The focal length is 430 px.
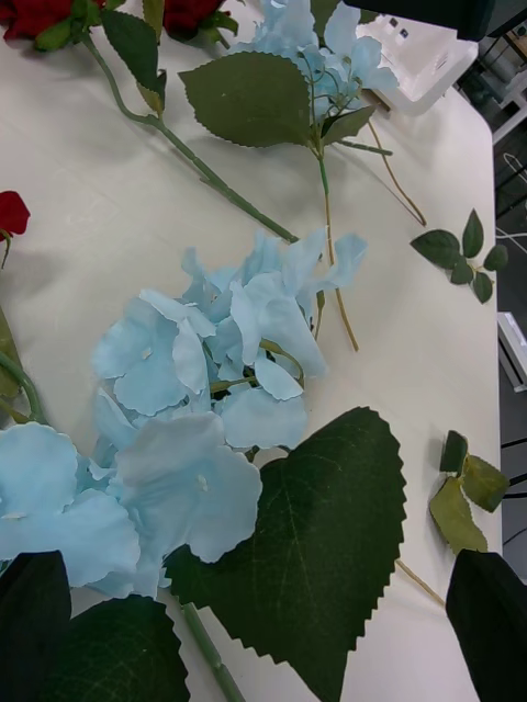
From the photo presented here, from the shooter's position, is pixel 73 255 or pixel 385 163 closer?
pixel 73 255

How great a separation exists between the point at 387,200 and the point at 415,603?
1.343ft

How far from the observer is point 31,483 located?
5.10 inches

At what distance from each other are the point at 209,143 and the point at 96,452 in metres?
0.28

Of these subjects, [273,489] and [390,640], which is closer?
[273,489]

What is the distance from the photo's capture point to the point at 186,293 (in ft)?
0.68

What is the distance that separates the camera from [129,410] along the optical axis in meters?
0.18

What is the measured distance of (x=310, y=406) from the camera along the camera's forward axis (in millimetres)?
294

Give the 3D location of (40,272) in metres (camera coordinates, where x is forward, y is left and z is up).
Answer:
(0.235, 0.121, 0.043)

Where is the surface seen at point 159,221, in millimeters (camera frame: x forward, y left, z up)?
(298, 70, 90)

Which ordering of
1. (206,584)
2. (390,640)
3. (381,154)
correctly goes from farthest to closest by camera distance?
(381,154) → (390,640) → (206,584)

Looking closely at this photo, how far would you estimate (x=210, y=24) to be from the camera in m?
0.41

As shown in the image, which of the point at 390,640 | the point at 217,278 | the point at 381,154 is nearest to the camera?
the point at 217,278

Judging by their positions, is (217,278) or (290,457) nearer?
(290,457)

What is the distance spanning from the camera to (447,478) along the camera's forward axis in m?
0.33

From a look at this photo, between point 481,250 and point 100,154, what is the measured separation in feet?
1.59

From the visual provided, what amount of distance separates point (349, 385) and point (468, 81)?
4.47 m

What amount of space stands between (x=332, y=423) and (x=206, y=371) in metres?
0.05

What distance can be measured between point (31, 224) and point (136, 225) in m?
0.06

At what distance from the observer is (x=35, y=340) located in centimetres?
21.8

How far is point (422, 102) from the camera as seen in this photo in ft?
1.92

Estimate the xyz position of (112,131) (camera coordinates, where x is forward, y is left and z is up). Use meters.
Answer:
(0.314, 0.109, 0.162)

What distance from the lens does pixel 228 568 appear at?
118mm
